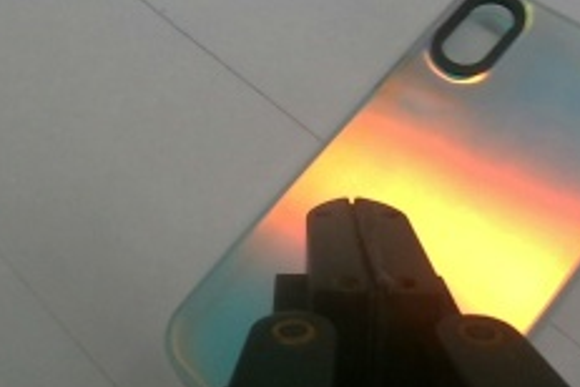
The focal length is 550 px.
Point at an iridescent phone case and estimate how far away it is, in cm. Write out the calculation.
Pixel: (508, 139)
Opposite edges: (330, 141), (533, 324)
Size in the image = √((533 - 330)² + (324 - 141)²) = 273 px
Real size ≈ 7.5 cm
Distance = focal length · real size / size in the image = 550 · 7.5 / 273 = 15.1 cm
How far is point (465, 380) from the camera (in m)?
0.06
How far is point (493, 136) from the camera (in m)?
0.16
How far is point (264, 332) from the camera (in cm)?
7.2
